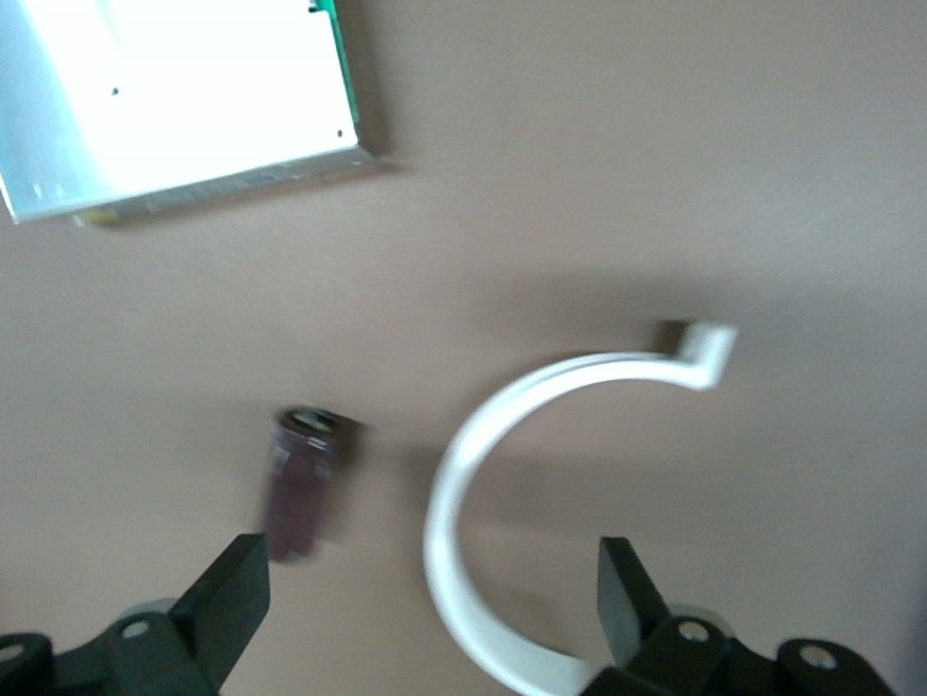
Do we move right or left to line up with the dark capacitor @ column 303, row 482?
My answer: left.
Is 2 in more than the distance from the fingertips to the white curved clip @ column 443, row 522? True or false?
false
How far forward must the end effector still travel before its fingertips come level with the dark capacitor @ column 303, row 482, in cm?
The dark capacitor @ column 303, row 482: 7.2 cm.
